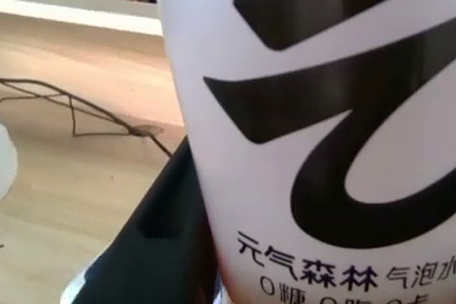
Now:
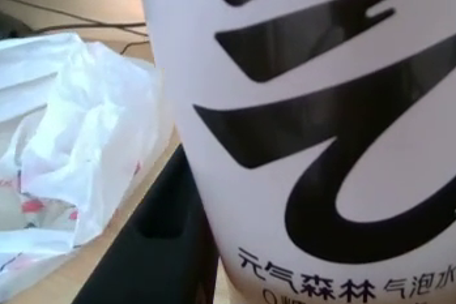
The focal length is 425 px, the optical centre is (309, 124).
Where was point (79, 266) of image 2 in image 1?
out of view
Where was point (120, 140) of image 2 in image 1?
out of view
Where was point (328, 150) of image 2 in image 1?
moved
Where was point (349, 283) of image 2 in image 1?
moved
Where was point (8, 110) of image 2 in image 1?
out of view
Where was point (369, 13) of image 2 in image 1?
moved
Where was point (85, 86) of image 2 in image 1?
out of view
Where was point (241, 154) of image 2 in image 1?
on the gripper
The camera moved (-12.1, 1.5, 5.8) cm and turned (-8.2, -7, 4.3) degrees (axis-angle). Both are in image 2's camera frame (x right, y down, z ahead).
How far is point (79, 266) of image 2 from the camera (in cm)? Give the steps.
Same point in image 1: out of view, so can't triangulate
Depth by eye ≈ 28.3 cm
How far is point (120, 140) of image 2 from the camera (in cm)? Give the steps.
Same point in image 1: out of view, so can't triangulate
Depth by eye ≈ 30.7 cm
